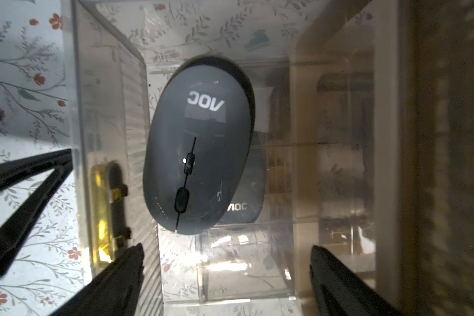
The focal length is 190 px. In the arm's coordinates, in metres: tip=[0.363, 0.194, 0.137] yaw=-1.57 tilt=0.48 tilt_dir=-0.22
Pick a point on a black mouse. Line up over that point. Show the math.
Black mouse: pixel (197, 87)
Where the gripper would land: (218, 197)
Error right in the image ≈ -0.018 m
Error up in the image ≈ 0.086 m
Image right, in the arm's axes = (cos(yaw), sin(yaw)) = (cos(-1.57), sin(-1.57)) = (0.001, -1.000)
Image up, in the arm's axes = (-sin(yaw), cos(yaw)) = (1.000, 0.001)
Move = error right * image right + error up * image up = -0.018 * (0.001, -1.000) + 0.086 * (1.000, 0.001) = (0.086, 0.018) m
Goal = tip + move = (0.363, 0.194) + (0.086, 0.018) = (0.449, 0.212) m
Distance to move = sqrt(0.086^2 + 0.018^2) = 0.088 m
Already lined up (within 0.02 m)? 0.088 >= 0.02, so no
